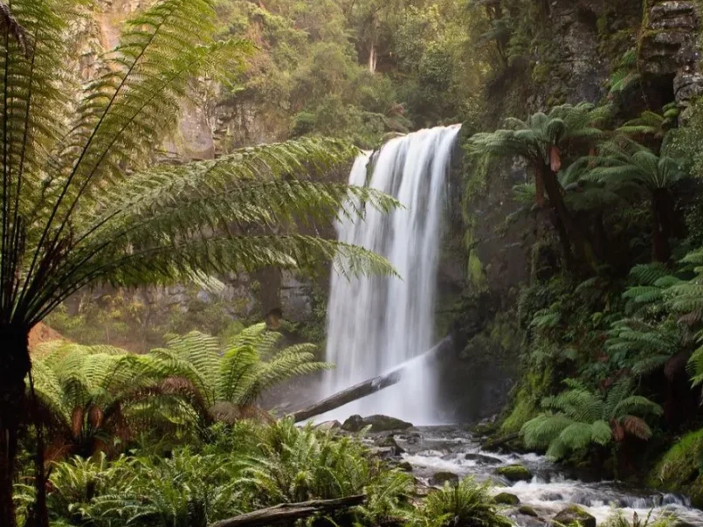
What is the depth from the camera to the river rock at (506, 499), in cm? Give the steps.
Edges: (493, 498), (520, 501)
True size parallel to the image plane: about 27.3 cm
Size in pixels = sqrt((520 - 493)^2 + (501 - 498)^2) = 27 px
Focal length: about 610 px
Depth = focal length * true size / size in pixels = 610 * 27.3 / 27 = 616.8 cm
